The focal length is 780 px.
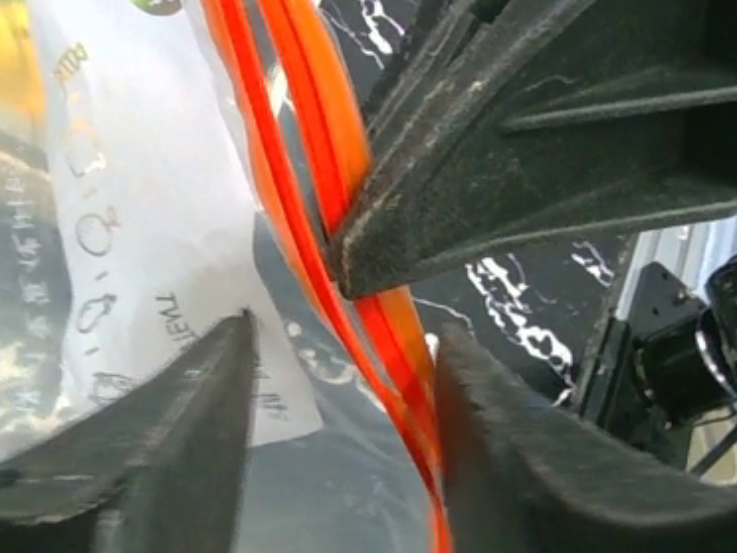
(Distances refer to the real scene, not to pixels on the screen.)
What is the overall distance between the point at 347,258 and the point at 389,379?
29 millimetres

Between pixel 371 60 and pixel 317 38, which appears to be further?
pixel 371 60

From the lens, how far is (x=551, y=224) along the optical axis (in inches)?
5.29

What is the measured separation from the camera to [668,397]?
513mm

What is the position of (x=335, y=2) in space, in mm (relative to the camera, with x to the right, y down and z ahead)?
(-24, -200, 560)

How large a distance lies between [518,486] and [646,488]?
0.012m

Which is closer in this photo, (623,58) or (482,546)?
(482,546)

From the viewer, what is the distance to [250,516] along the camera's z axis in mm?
366

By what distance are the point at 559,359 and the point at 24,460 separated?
465mm

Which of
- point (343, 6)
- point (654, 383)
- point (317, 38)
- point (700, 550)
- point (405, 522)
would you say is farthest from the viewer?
point (343, 6)

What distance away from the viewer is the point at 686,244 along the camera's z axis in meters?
0.651

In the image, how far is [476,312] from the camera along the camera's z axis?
0.496 metres

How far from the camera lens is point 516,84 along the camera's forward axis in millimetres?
119

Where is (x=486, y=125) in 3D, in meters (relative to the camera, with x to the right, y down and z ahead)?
(0.018, -0.023, 0.120)

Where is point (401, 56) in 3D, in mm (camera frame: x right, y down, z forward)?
(5, -36, 127)

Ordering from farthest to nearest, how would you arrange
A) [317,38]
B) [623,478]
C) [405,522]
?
[405,522] → [317,38] → [623,478]

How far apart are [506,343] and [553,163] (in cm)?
37.7

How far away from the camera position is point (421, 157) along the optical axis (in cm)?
11.7

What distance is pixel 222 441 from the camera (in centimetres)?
12.0

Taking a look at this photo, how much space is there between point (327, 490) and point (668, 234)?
39.5 centimetres

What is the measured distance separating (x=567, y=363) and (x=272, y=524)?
0.783 feet

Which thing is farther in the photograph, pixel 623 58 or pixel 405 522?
pixel 405 522

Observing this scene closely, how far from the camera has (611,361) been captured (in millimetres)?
527
